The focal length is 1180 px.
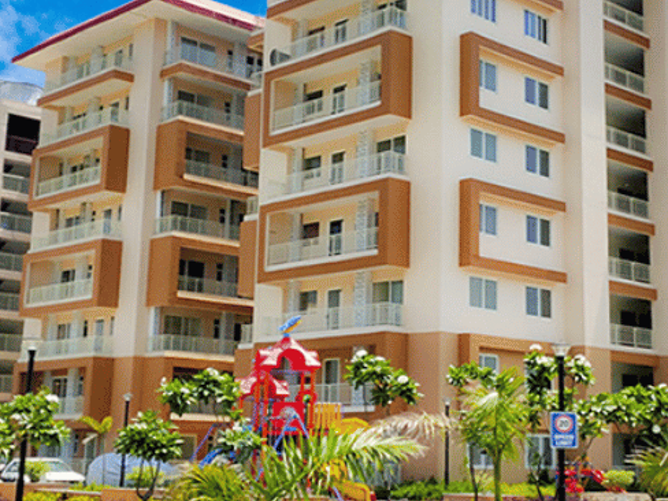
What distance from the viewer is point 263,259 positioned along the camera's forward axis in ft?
164

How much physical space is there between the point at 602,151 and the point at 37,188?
102 ft

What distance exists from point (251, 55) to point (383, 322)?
2349cm

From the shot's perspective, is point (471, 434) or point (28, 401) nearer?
point (471, 434)

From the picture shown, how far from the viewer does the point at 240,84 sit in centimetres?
6062

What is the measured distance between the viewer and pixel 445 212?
145 ft

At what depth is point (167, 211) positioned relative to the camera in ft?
192

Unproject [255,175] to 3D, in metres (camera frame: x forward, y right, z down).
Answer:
(61.52, -4.06, -3.89)

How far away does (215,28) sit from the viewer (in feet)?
199

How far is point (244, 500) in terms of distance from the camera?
12.9 metres

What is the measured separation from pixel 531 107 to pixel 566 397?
940 inches

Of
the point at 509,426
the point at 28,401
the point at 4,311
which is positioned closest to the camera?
the point at 509,426

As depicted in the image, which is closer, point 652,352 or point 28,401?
point 28,401

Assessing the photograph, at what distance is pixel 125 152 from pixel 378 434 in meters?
46.9

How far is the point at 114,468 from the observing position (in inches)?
1716

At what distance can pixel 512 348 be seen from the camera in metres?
45.7

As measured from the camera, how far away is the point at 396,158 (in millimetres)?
45446

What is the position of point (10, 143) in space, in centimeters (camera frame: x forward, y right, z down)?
(7273, -1963, -657)

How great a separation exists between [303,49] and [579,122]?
1237cm

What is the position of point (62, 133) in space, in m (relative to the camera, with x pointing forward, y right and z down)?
(64.11, -14.56, -6.32)

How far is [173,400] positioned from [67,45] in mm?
32314

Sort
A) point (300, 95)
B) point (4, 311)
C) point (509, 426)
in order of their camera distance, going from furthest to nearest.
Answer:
point (4, 311) → point (300, 95) → point (509, 426)

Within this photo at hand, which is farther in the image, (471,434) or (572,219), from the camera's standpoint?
(572,219)
